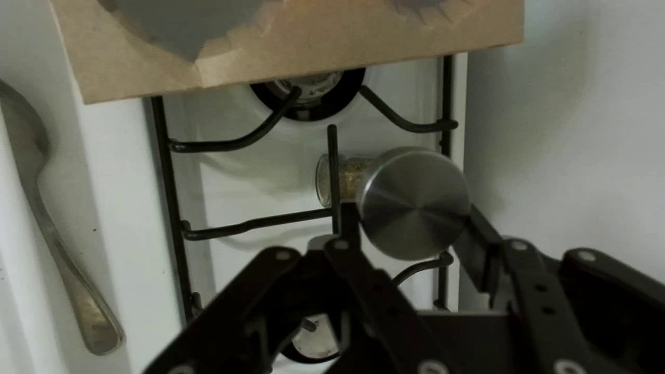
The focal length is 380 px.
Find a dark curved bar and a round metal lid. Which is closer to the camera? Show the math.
Dark curved bar: pixel (181, 147), depth ≈ 23.6 cm
Round metal lid: pixel (412, 196), depth ≈ 15.0 cm
Depths: 15.0 < 23.6
Closer: round metal lid
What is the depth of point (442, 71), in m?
0.33
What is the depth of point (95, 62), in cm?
14.6
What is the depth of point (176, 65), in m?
0.16
